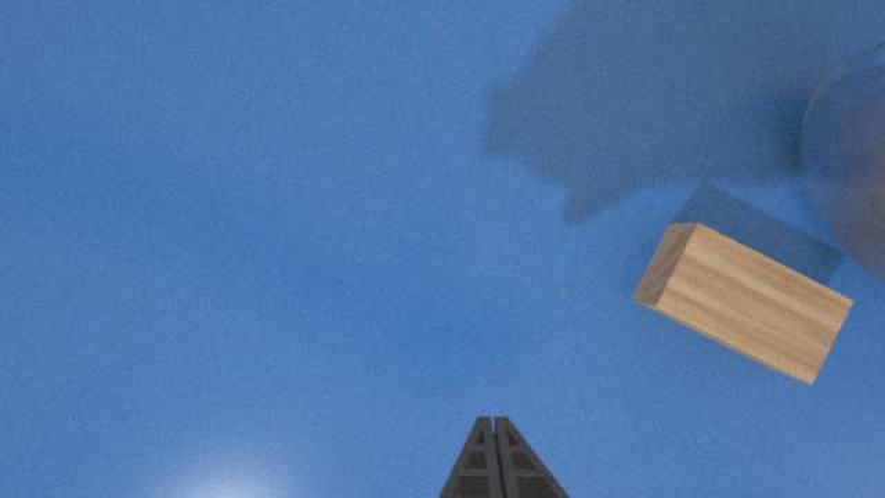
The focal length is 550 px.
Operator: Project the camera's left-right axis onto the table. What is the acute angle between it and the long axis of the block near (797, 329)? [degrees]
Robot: roughly 26 degrees
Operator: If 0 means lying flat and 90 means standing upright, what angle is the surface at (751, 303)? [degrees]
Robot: roughly 0 degrees
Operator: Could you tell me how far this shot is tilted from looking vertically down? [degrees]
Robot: roughly 2 degrees
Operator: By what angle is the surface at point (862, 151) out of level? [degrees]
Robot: roughly 90 degrees
